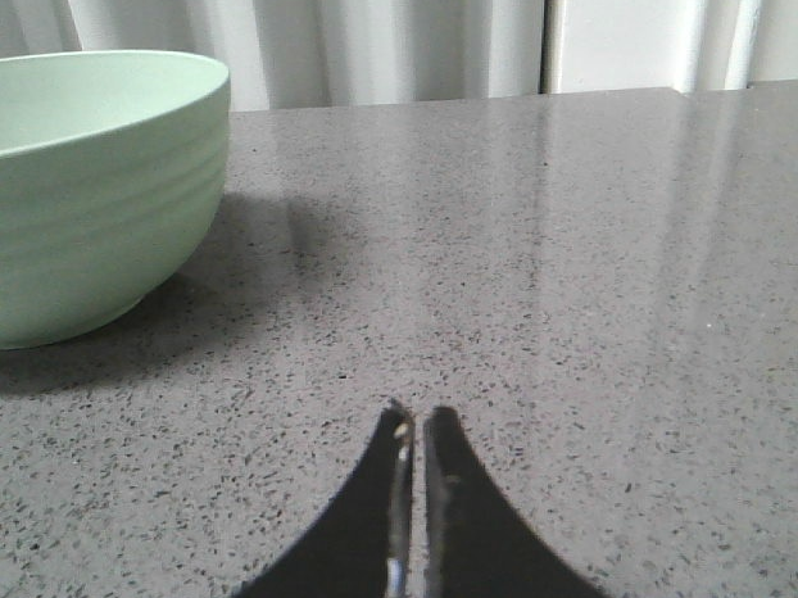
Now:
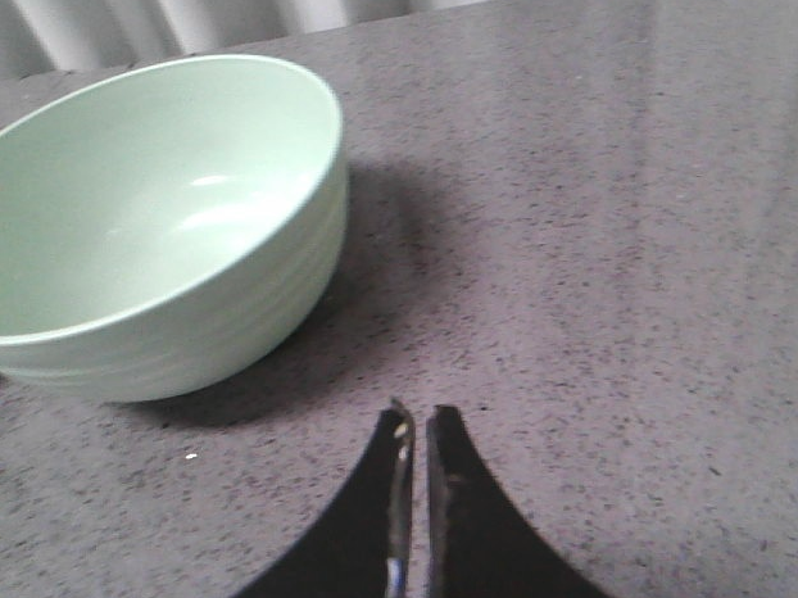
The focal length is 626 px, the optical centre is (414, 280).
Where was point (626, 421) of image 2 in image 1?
[492, 387]
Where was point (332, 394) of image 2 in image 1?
[174, 365]
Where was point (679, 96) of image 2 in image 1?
[562, 166]
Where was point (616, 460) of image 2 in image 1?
[477, 419]
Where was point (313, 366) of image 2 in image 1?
[158, 342]
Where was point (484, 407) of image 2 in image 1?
[343, 376]
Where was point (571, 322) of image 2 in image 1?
[445, 312]
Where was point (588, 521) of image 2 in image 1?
hidden
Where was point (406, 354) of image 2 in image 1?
[266, 334]
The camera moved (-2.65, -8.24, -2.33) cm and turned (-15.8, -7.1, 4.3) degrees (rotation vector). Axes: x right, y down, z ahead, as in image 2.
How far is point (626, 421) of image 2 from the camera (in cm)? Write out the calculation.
Match in image 1: (492, 387)
Lens distortion: small
With the camera's turn undone = (492, 387) rotated by (15.8, 7.1, -4.3) degrees = (573, 204)
Shift in y = 204 - 421 = -217 px
Pixels from centre = 204 - 280 = -76 px
Depth = (focal length · move down - pixels from centre · move ahead) / shift = (626 · (-8.24) - (-76) · (-2.33)) / (-217) = (-5158.24 - 177.08) / (-217) = -5335.32 / (-217) = 24.6 cm
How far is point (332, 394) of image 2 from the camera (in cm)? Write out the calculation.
Match in image 1: (174, 365)
Lens distortion: small
With the camera's turn undone = (174, 365) rotated by (15.8, 7.1, -4.3) degrees = (260, 206)
Shift in y = 206 - 394 = -188 px
Pixels from centre = 206 - 280 = -74 px
Depth = (focal length · move down - pixels from centre · move ahead) / shift = (626 · (-8.24) - (-74) · (-2.33)) / (-188) = (-5158.24 - 172.42) / (-188) = -5330.66 / (-188) = 28.4 cm
